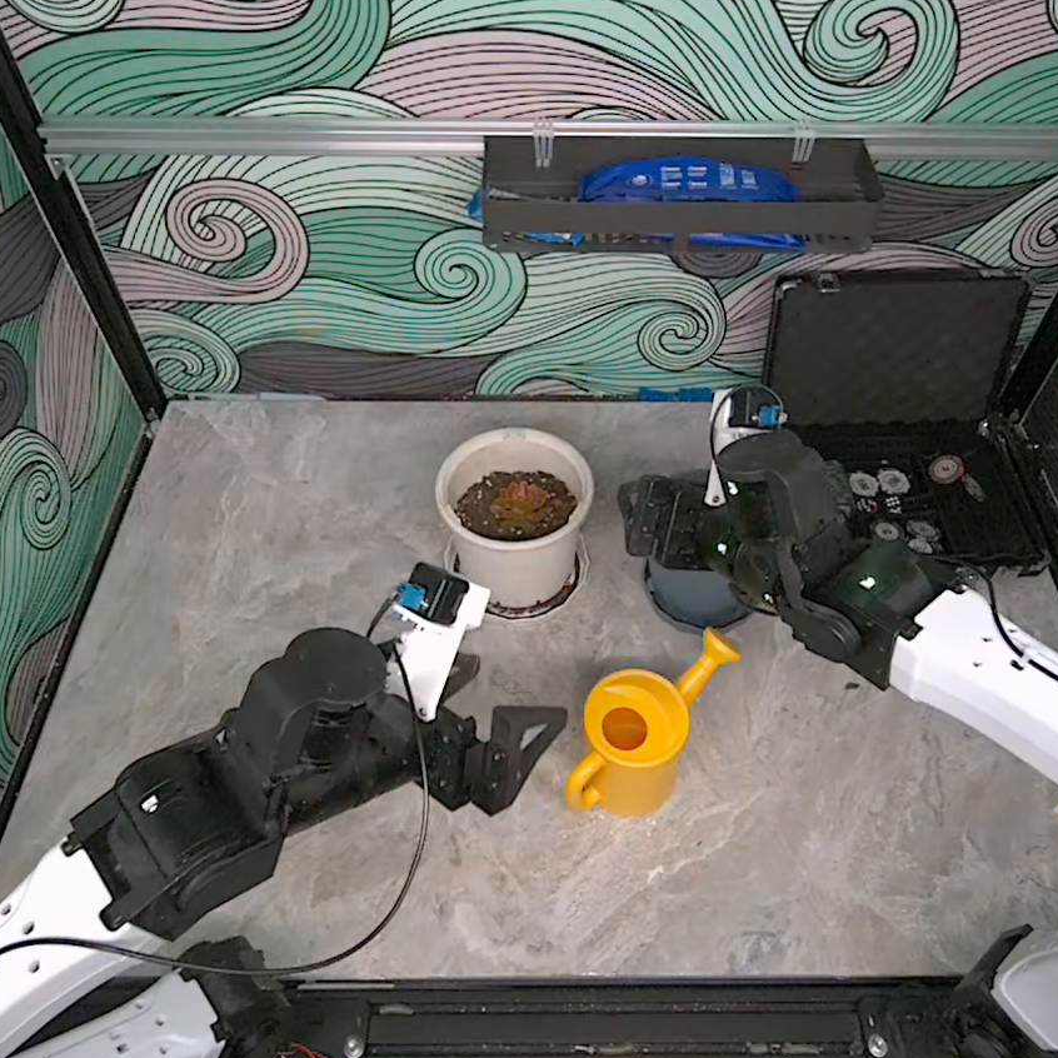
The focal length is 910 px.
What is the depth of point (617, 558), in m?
1.068
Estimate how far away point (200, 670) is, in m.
0.976
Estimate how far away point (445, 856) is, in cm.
85.3
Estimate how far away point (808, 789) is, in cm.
89.6
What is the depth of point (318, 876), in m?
0.838
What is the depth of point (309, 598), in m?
1.035
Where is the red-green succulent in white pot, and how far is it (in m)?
(505, 504), 0.979 m
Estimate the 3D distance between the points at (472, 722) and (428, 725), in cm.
2.9
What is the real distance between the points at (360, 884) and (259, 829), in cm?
39.4
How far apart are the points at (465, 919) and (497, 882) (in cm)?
4.2
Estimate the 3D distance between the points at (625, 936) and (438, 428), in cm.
65.6
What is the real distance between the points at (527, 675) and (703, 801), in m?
0.223
